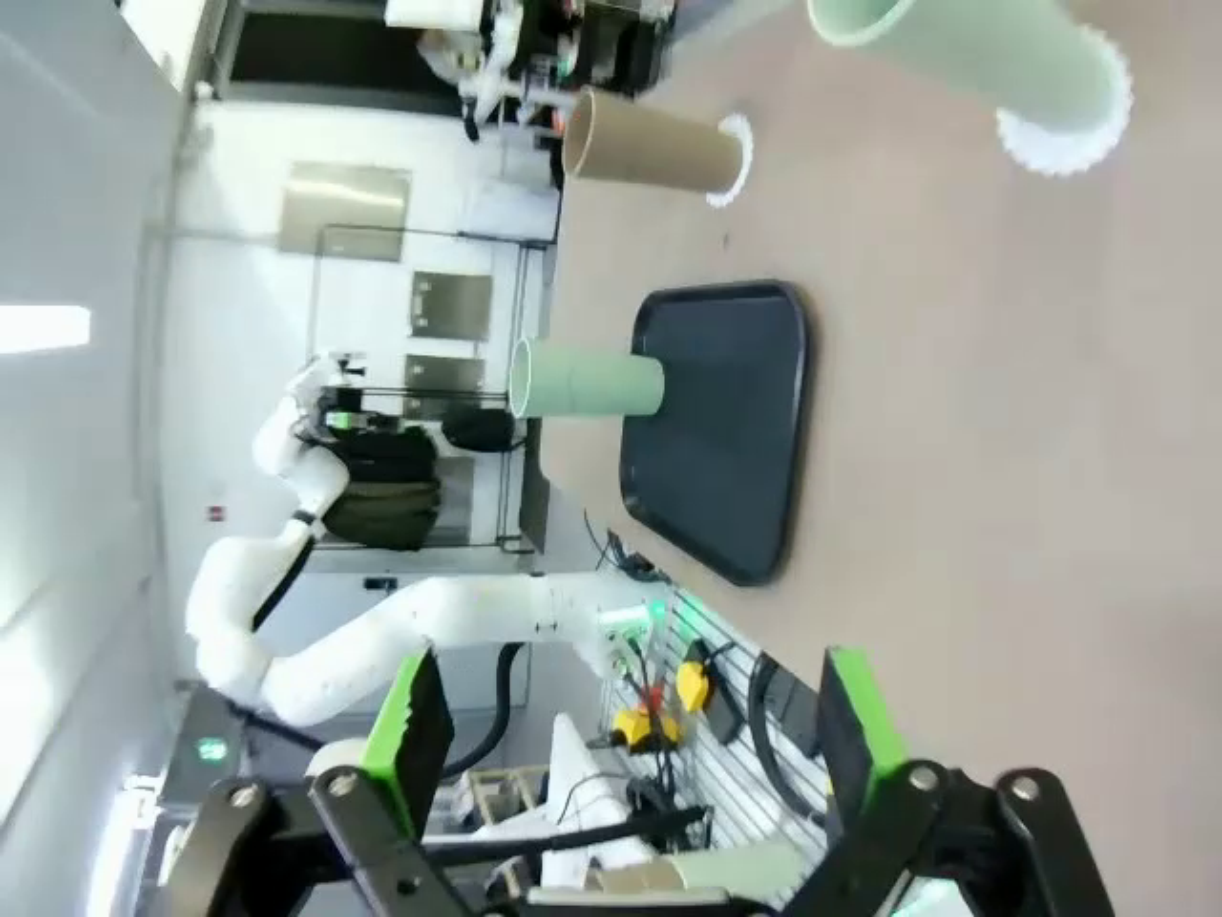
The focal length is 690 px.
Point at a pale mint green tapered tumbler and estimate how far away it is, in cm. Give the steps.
Pixel: (558, 381)
Edge pixels: (510, 378), (663, 378)
Size in the image = 663 − 510 = 153 px
Actual size ≈ 16.8 cm
Depth = focal length × actual size ÷ size in the image = 690 × 16.8 ÷ 153 = 75.8 cm
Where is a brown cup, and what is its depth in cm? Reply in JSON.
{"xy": [617, 138], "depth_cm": 55.6}
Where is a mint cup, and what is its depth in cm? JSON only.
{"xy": [1016, 52], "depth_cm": 22.7}
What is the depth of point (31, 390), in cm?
207.9
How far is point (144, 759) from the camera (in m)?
3.304
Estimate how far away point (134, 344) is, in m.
3.306
